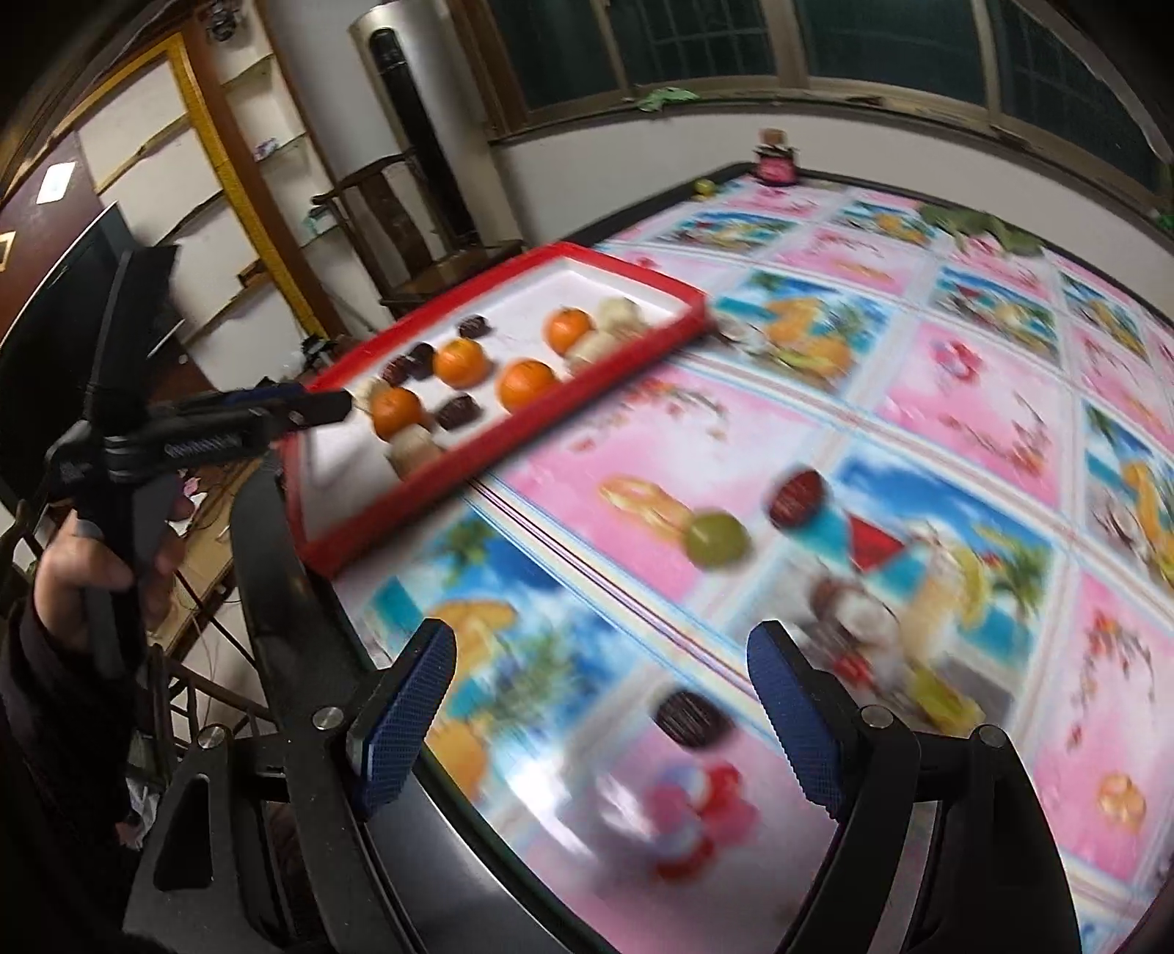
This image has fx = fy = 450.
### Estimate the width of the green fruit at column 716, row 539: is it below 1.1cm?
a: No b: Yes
a

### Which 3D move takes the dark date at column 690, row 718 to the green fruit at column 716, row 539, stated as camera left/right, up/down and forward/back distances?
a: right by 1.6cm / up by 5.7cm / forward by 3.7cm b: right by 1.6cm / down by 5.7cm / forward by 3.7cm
a

